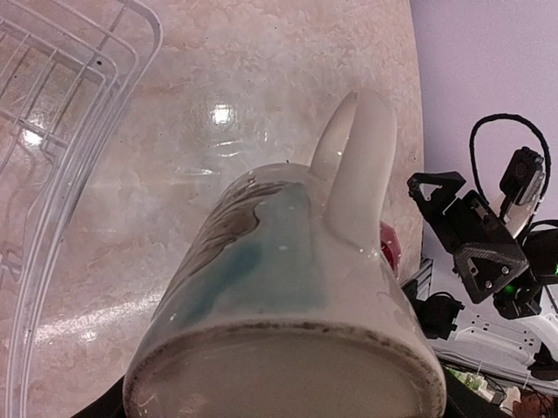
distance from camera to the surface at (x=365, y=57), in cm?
It's 47.1 centimetres away.

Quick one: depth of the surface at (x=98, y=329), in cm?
Its depth is about 24.1 centimetres.

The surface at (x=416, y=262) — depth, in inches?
About 27.3 inches from the camera.

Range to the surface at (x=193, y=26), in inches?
The depth is 10.6 inches.

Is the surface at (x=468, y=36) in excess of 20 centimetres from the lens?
yes

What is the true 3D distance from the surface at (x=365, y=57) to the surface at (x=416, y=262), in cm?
Roughly 48.5 centimetres in a straight line.

